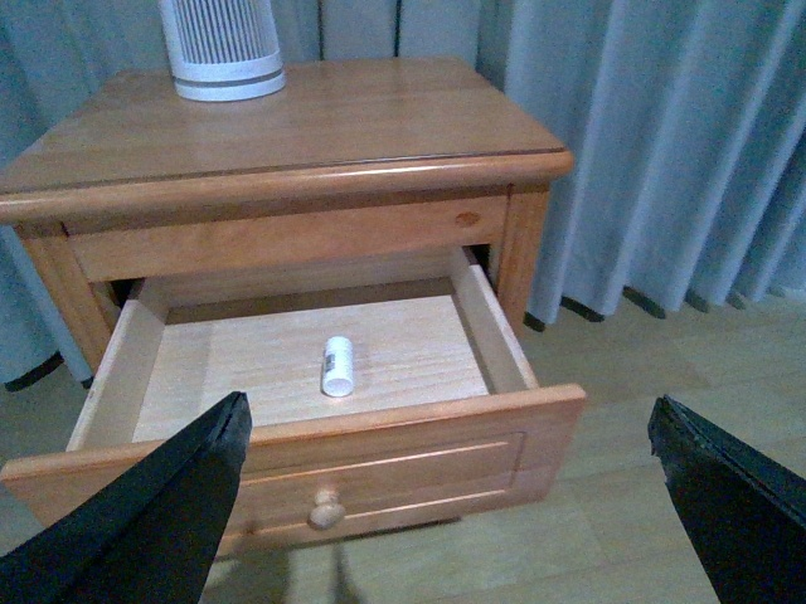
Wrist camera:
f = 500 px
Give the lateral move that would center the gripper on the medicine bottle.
left: 6.7 cm
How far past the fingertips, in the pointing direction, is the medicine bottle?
approximately 29.6 cm
